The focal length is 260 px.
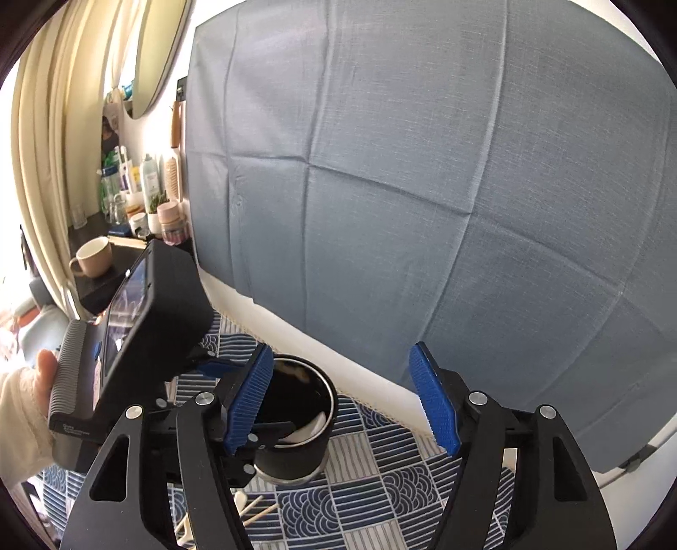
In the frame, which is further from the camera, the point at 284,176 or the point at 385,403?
the point at 385,403

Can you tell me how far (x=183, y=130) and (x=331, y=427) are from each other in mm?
632

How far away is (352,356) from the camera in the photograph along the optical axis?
17.53 inches

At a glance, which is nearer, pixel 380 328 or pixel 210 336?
pixel 380 328

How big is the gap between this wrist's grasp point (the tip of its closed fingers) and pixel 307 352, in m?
0.354

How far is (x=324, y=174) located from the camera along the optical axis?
0.308m

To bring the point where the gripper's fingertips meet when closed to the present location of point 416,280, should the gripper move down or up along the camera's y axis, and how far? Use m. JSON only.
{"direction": "up", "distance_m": 0.037}

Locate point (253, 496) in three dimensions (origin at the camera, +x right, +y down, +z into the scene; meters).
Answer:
(-0.112, 0.284, 0.242)

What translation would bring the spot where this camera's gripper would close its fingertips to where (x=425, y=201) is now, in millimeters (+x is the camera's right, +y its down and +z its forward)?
(93, -122, 128)

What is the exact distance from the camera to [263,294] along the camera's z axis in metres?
0.508

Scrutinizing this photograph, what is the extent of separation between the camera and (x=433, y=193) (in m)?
0.249

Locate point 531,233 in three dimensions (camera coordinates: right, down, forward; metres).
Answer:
(0.195, -0.048, 0.205)

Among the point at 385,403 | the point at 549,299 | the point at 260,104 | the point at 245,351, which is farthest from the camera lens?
the point at 245,351

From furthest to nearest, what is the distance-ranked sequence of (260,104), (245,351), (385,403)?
(245,351) → (385,403) → (260,104)

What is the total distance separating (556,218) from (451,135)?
13.5 cm

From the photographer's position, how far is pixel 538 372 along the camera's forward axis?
0.252 meters

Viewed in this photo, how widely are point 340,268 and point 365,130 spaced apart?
18.7 cm

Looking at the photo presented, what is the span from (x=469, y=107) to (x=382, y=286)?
242mm

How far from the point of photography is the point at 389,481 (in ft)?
0.927

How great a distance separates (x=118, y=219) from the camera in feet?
1.998

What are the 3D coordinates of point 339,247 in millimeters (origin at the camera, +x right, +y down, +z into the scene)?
(3, -45, 347)

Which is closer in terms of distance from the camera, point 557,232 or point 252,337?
point 557,232

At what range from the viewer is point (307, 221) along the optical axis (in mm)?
357

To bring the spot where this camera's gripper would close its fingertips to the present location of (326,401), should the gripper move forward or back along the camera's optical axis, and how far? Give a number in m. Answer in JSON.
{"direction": "forward", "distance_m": 0.112}

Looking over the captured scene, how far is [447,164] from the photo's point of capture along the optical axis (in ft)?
0.748

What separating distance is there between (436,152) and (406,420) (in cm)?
38.6

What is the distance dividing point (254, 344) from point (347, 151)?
363mm
